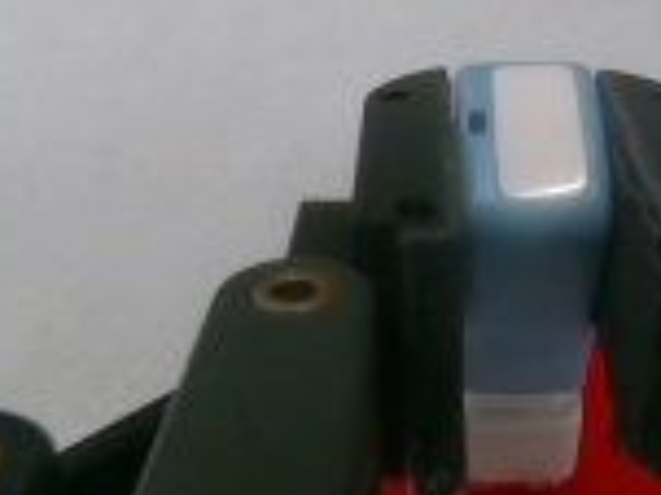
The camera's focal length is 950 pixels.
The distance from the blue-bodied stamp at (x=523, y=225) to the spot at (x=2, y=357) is 9.3 centimetres.
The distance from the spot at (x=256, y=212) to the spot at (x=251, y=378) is 10.1 centimetres.
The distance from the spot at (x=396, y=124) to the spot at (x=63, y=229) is 8.3 centimetres.
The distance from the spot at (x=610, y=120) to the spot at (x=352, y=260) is 3.4 centimetres.
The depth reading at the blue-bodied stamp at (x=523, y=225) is 9.3 centimetres.
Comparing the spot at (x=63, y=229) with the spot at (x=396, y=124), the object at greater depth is the spot at (x=63, y=229).
